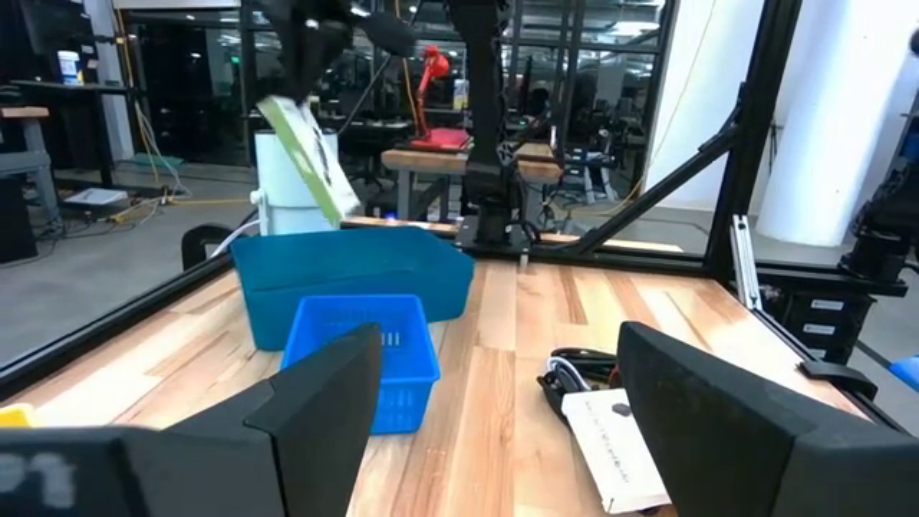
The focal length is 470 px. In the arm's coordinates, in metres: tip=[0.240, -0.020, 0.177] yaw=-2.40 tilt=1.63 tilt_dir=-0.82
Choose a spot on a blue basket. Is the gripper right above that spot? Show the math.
Blue basket: at (330, 315)
Going straight down, the gripper lands: below the image
Gap right in the image ≈ -0.130 m
Gap up in the image ≈ 0.320 m
Image right, in the arm's axes = (cos(yaw), sin(yaw)) = (cos(-2.40), sin(-2.40)) = (-0.737, -0.675)
Image up, in the arm's axes = (-sin(yaw), cos(yaw)) = (0.675, -0.737)
Move = gap right × image right + gap up × image up = -0.130 × (-0.737, -0.675) + 0.320 × (0.675, -0.737) = (0.312, -0.148) m
Target = tip + move = (0.240, -0.020) + (0.312, -0.148) = (0.552, -0.168) m
Length of the move = √(0.312² + (-0.148)²) = 0.345 m
Lined up (within 0.02 m)? 0.345 ≥ 0.02, so no
